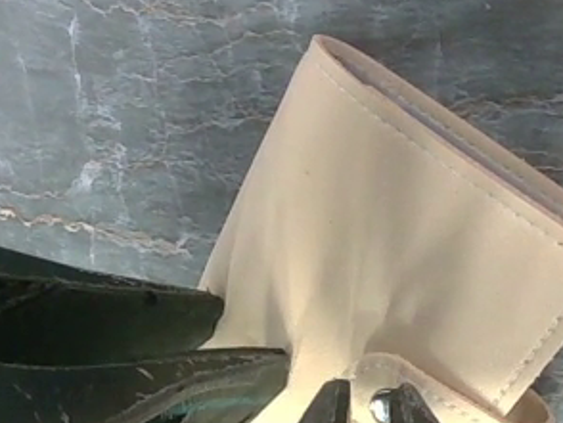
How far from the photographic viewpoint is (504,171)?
5.58 inches

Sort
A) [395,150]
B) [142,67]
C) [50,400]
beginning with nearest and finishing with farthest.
[50,400] → [395,150] → [142,67]

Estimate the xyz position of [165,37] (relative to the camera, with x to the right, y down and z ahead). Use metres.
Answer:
(-0.026, -0.040, 0.187)

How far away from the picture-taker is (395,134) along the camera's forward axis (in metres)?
0.146

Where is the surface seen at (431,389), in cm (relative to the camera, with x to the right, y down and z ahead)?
(3.1, 3.6, 14.8)

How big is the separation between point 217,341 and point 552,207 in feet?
0.296

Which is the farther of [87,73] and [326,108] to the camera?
[87,73]

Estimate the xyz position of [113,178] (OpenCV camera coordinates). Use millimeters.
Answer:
(-43, -8, 204)

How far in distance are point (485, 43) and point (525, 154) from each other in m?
0.023

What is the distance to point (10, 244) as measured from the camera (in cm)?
22.8

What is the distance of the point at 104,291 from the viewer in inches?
5.98

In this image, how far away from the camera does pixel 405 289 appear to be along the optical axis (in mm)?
149

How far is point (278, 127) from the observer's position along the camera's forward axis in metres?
0.163

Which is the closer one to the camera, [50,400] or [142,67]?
[50,400]

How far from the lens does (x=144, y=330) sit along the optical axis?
167 mm

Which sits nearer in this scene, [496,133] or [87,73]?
[496,133]

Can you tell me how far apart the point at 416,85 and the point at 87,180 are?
95mm

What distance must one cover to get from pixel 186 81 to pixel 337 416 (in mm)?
97

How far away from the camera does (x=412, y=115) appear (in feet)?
0.475

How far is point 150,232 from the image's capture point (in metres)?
0.203

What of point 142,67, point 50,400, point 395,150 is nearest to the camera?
point 50,400

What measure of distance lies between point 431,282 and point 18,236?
0.132m

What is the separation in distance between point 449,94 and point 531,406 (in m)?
0.069
